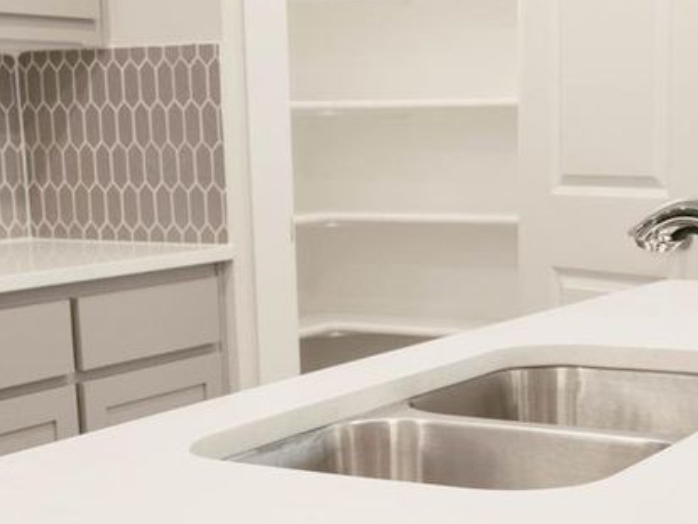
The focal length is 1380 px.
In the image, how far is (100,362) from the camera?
310cm

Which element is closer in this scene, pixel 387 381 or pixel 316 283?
pixel 387 381

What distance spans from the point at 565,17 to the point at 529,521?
2.54m

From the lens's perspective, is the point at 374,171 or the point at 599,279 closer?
the point at 599,279

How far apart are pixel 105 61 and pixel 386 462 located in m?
2.35

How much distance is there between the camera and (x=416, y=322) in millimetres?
4445

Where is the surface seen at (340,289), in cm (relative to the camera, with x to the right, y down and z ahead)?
(-3, 9, 461)

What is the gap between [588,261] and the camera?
3.38 m

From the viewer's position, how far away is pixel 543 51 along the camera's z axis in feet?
11.3

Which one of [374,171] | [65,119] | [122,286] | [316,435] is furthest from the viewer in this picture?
[374,171]

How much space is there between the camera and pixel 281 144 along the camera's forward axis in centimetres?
358

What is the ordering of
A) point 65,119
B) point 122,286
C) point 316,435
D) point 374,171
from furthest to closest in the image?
point 374,171 → point 65,119 → point 122,286 → point 316,435

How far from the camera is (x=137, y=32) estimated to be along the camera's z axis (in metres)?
3.59

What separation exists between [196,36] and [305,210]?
3.82 ft

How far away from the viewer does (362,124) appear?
4.49m

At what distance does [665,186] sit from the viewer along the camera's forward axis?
3.23m

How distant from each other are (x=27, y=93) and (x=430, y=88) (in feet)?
4.17

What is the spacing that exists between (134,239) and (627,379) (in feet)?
7.01

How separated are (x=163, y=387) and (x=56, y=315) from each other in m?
0.40

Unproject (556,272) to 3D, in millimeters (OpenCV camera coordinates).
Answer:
(526, 28, 3471)

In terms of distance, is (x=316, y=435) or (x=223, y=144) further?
(x=223, y=144)

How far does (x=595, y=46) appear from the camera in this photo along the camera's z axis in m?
3.33

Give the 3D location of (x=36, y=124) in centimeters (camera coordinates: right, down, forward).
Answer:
(-85, -37, 380)
